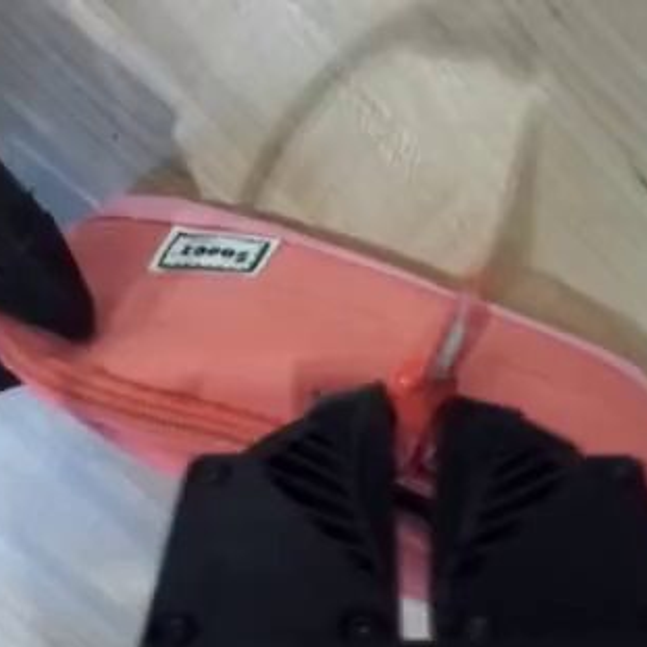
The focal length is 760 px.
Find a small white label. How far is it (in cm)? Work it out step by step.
Position in the image: (198, 250)
Edge pixels: (161, 249), (273, 252)
Span in pixels = √((273 − 161)² + (252 − 249)²) = 112 px
True span ≈ 3.6 cm
Distance = focal length × true span / span in pixels = 760 × 3.6 / 112 = 24.4 cm
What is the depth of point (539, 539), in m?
0.123
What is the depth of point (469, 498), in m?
0.137
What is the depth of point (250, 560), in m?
0.120
